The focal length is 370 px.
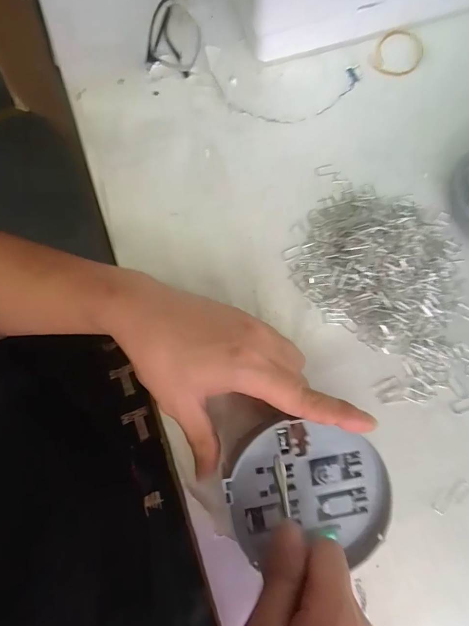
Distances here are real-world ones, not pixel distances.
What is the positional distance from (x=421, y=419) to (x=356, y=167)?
207 mm

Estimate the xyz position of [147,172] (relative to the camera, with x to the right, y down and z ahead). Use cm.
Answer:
(-7.2, -11.6, 31.0)

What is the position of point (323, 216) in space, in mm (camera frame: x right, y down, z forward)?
(73, -79, 303)

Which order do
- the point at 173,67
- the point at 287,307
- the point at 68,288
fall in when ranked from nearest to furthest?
the point at 68,288, the point at 287,307, the point at 173,67

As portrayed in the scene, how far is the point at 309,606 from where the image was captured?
0.594 ft

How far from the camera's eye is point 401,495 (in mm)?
263

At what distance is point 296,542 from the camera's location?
0.683ft

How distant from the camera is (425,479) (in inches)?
10.45

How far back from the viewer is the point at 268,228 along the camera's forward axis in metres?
0.30

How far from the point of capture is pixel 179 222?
0.30 m

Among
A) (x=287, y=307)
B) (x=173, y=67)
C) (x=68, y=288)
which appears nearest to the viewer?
(x=68, y=288)

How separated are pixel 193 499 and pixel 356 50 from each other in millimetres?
397

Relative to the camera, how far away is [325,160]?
12.38 inches

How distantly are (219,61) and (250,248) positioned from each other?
0.576 ft

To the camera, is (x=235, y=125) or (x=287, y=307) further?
(x=235, y=125)

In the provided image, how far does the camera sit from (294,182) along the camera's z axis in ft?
1.02

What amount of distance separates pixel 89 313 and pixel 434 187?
0.938 feet

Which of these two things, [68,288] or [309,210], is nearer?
[68,288]

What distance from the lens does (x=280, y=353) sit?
0.790 ft

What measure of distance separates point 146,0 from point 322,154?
266mm

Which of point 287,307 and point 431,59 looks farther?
point 431,59

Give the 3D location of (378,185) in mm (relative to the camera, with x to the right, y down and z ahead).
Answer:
(120, -106, 309)

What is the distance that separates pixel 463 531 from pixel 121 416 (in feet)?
1.04
